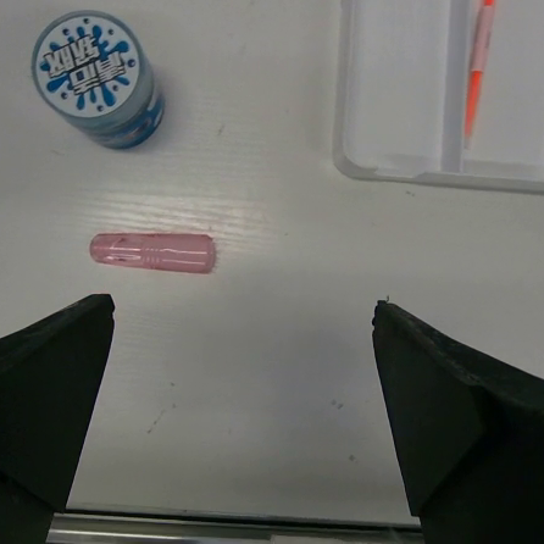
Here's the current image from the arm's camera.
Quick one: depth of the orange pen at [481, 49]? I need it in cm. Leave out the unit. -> 34.0
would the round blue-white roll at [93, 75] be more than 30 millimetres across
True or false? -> true
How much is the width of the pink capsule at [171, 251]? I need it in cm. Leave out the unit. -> 2.4
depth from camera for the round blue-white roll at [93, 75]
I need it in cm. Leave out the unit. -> 26.8
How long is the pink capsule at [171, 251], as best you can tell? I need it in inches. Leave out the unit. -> 3.4
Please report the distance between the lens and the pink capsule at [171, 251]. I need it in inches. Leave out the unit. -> 13.1
